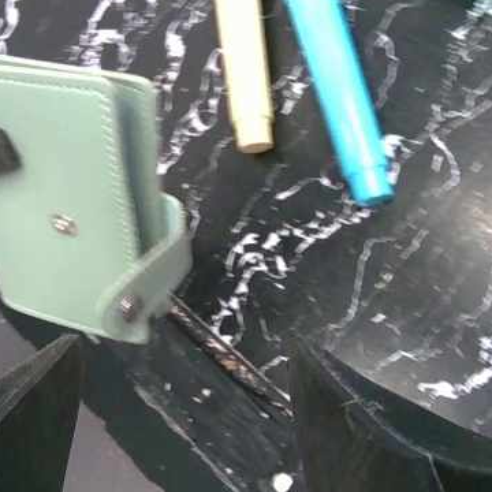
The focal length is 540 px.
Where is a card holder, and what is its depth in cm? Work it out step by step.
Pixel: (84, 238)
Edge pixels: (27, 59), (131, 342)
Apparent size = √((131 − 27)² + (342 − 59)²) = 302 px
Real size ≈ 9.5 cm
Depth = focal length × real size ÷ apparent size = 540 × 9.5 ÷ 302 = 17.0 cm
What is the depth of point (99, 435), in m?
0.49
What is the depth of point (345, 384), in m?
0.11
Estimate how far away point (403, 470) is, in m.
0.07
